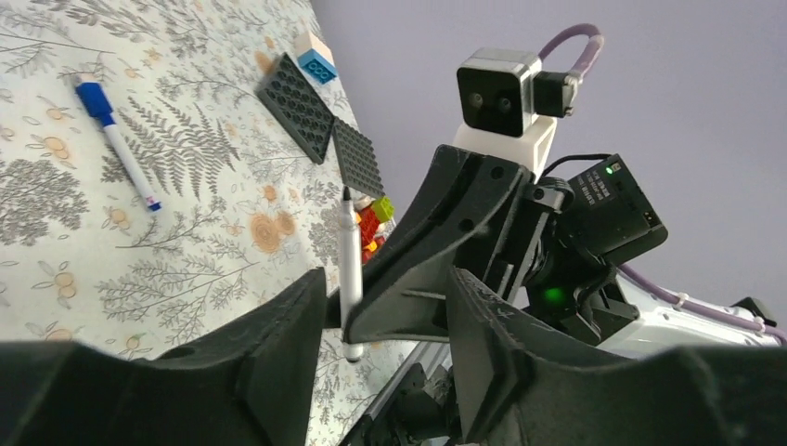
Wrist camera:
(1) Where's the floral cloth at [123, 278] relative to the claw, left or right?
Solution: That's left.
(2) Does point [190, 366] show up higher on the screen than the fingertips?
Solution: No.
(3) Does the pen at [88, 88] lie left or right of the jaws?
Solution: For the pen at [88, 88], it's left.
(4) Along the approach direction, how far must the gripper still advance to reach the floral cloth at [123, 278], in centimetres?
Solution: Around 7.0 centimetres to go.
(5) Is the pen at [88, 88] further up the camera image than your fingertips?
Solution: Yes.
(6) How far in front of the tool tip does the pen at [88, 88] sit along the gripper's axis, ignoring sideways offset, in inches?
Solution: Approximately 7.3 inches.
